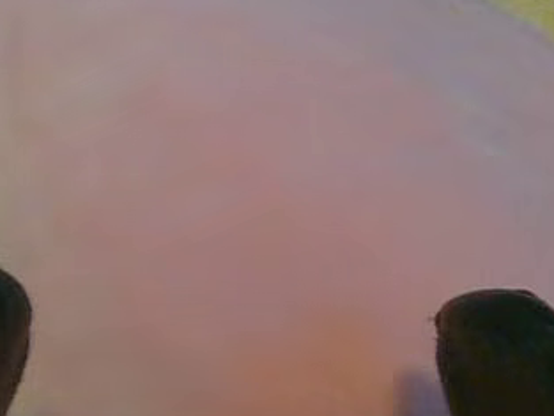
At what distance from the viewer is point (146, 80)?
0.195 m

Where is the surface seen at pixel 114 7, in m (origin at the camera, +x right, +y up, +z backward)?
(-0.050, 0.061, -0.218)

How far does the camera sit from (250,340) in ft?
0.455

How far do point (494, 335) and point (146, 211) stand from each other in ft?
0.303

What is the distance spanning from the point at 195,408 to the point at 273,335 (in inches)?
0.82

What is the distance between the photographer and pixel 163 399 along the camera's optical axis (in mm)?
131

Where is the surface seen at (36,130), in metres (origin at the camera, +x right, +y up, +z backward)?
(-0.066, 0.021, -0.192)

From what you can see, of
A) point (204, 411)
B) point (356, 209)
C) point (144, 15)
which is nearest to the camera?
point (204, 411)

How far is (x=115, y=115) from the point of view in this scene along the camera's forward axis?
0.188 m

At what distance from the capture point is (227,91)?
0.636 ft

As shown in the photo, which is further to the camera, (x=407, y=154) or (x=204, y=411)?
(x=407, y=154)

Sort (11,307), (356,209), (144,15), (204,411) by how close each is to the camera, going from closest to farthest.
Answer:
1. (11,307)
2. (204,411)
3. (356,209)
4. (144,15)

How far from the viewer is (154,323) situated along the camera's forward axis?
14.2 centimetres

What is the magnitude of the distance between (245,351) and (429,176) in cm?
6.9

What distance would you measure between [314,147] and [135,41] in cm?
6.5

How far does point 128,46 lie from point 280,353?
109mm

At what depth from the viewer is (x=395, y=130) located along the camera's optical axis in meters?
0.191

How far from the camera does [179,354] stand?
0.448 feet

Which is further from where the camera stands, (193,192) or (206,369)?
(193,192)

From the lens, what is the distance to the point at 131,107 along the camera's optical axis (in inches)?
7.43

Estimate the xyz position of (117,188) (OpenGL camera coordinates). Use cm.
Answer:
(-3.9, 0.5, -17.2)

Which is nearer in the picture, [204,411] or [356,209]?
[204,411]
